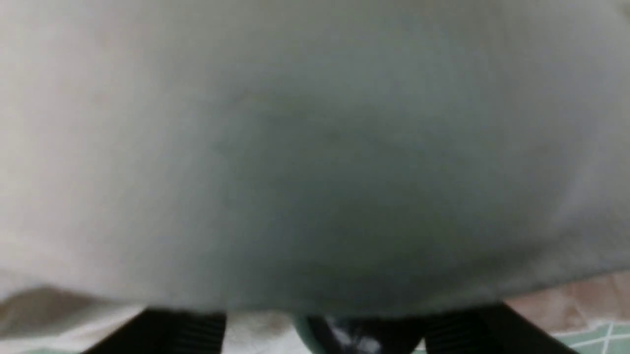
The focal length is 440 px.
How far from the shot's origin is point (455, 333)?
3.54 inches

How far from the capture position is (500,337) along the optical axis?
0.080 metres

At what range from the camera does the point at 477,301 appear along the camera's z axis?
0.092 metres

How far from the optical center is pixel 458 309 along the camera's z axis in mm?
91

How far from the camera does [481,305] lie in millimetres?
92

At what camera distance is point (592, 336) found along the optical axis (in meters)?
0.272

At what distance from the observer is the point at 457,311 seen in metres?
0.090

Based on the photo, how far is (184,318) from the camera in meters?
0.086

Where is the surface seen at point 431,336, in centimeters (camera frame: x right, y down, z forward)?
(2.7, 3.6, 10.3)

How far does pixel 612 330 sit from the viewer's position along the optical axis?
0.275 metres
